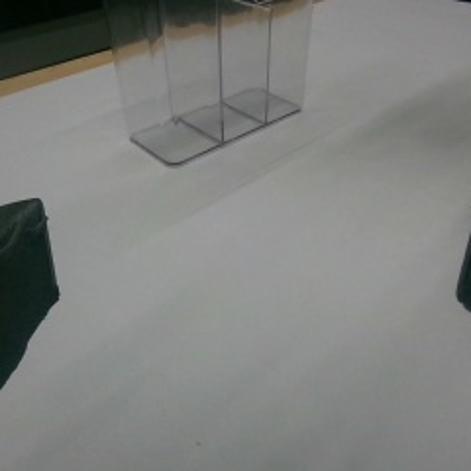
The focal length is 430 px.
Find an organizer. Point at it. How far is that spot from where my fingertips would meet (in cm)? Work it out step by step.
Where the fingertips would meet: at (263, 243), depth ≈ 11.2 cm
Organizer: at (209, 53), depth ≈ 25.0 cm
Ahead = object depth − fingertip depth = 25.0 − 11.2 = 13.8 cm
Right of the fingertips ≈ -2.0 cm
Down from the fingertips ≈ -10.9 cm
Straight-line distance = √(ahead² + right² + down²) = √(13.8² + (-2.0)² + (-10.9)²) = 17.7 cm
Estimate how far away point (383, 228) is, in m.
0.229
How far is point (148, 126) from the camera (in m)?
0.282
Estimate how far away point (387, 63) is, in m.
0.413
